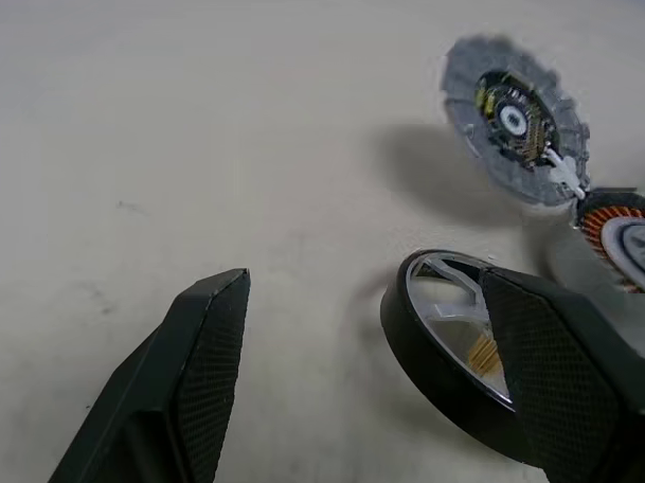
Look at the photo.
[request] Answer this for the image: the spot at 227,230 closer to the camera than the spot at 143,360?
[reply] nope
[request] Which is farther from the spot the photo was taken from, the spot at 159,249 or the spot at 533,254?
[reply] the spot at 533,254
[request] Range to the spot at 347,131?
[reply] 204 mm
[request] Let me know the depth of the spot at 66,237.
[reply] 135 mm
